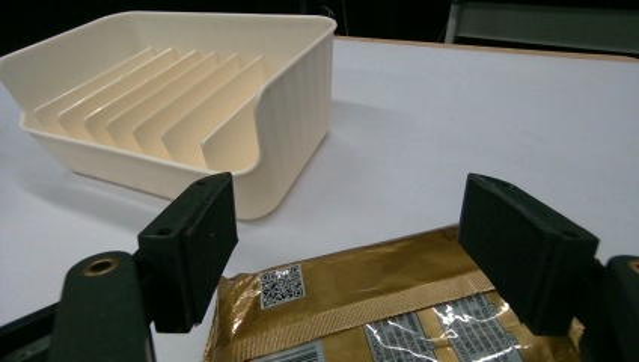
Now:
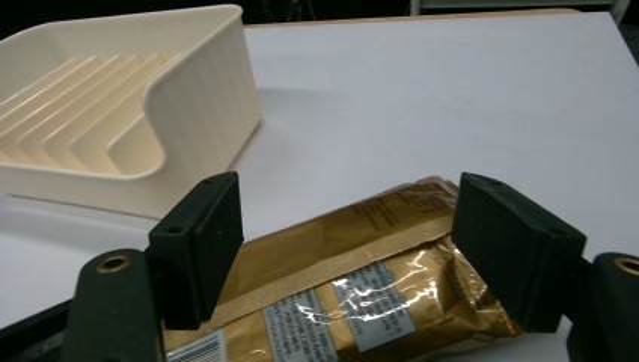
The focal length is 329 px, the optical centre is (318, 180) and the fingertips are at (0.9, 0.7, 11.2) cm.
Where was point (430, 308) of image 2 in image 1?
[538, 348]
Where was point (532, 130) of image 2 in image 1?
[609, 174]
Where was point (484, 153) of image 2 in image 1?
[562, 193]
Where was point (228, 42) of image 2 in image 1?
[321, 54]
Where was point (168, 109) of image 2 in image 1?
[270, 112]
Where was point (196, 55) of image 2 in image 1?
[298, 63]
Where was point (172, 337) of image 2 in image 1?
[267, 341]
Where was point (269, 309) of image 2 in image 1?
[369, 327]
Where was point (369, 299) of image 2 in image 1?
[474, 330]
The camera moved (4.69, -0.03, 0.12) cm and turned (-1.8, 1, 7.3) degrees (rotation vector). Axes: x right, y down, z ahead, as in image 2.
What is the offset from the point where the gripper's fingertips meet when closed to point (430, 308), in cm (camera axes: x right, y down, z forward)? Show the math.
In image 1: (538, 348)
Lens distortion: small
With the camera's turn undone = (538, 348) rotated by (1.8, -1, -7.3) degrees = (545, 305)
Parallax in x = 545 - 430 = 115 px
Pixels from centre = 545 - 318 = 227 px
Depth = (focal length * move right - pixels from centre * move ahead) / parallax = (329 * 4.69 - 227 * 0.12) / 115 = (1543.01 - 27.24) / 115 = 1515.77 / 115 = 13.2 cm
Right of the camera = (x - centre x) * depth / focal length = (430 - 318) * 13.2 / 329 = 4.5 cm
Down from the camera = (y - centre y) * depth / focal length = (308 - 180) * 13.2 / 329 = 5.1 cm
Offset = (right, down, depth) - fingertips = (4.5, 5.1, 13.2) - (0.9, 0.7, 11.2) = (3.6, 4.4, 2.0) cm
Is that point where the fingertips would close? no
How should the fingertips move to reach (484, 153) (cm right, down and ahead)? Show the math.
In image 1: (562, 193)
Lens distortion: small
With the camera's turn undone = (562, 193) rotated by (1.8, -1, -7.3) degrees = (552, 152)
Parallax in x = 552 - 484 = 68 px
Pixels from centre = 552 - 318 = 234 px
Depth = (focal length * move right - pixels from centre * move ahead) / parallax = (329 * 4.69 - 234 * 0.12) / 68 = (1543.01 - 28.08) / 68 = 1514.93 / 68 = 22.3 cm
Right of the camera = (x - centre x) * depth / focal length = (484 - 318) * 22.3 / 329 = 11.3 cm
Down from the camera = (y - centre y) * depth / focal length = (153 - 180) * 22.3 / 329 = -1.8 cm
Offset = (right, down, depth) - fingertips = (11.3, -1.8, 22.3) - (0.9, 0.7, 11.2) = (10.4, -2.5, 11.1) cm
Is that point where the fingertips would close? no
